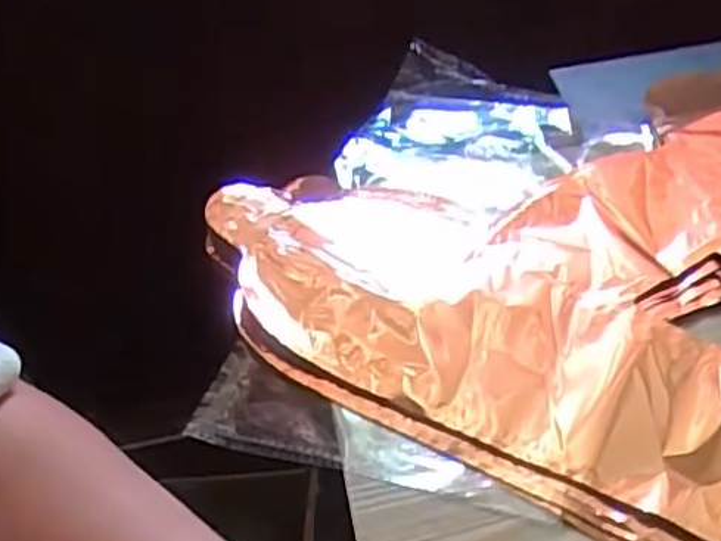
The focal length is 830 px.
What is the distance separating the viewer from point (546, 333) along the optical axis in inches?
16.88

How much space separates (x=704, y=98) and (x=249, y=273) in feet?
1.118

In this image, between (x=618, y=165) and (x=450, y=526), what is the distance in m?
0.263

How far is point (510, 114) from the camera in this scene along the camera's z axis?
1.889ft

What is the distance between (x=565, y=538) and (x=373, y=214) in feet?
0.772

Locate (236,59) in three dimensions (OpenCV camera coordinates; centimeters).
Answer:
(-10.2, -17.8, 74.2)

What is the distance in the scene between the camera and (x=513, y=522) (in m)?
0.357

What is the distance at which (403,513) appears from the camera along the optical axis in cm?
36.6

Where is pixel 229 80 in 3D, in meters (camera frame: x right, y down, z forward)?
(-0.114, -0.168, 0.781)

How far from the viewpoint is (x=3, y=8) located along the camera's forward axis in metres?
0.888

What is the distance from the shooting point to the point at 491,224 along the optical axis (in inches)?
19.27

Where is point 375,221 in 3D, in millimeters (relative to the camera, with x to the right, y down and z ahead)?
(10, -29, 510)

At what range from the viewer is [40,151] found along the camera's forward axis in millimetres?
940

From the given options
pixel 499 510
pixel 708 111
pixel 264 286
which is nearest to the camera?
pixel 499 510

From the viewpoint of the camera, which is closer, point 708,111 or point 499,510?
point 499,510

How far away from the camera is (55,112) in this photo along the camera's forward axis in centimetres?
90.8

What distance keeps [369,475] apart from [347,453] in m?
0.016

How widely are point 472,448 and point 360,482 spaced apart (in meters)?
0.055

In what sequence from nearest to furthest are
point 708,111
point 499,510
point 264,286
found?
point 499,510 < point 264,286 < point 708,111

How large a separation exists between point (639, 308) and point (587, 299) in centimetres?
2.8

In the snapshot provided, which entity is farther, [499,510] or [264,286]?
[264,286]

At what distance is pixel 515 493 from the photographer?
36.4 centimetres
